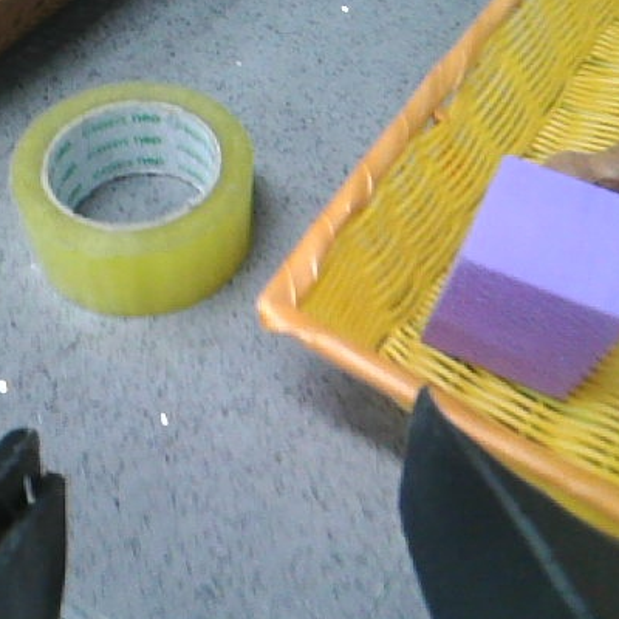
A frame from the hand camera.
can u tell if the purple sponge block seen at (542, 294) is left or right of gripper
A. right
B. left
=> A.
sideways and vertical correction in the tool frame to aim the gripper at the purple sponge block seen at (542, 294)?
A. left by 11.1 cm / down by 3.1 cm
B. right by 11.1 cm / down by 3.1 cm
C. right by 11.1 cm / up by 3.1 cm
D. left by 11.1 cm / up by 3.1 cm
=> B.
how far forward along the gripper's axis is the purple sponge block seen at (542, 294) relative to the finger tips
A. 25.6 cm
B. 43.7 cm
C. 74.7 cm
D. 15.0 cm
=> D.
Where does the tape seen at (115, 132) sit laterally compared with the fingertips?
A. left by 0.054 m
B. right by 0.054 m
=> A.
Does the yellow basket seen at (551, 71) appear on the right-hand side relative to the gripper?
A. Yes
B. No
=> A.
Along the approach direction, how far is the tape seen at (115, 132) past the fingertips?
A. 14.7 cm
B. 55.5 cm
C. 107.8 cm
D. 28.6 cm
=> D.
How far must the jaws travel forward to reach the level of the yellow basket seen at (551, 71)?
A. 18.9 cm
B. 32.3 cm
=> B.
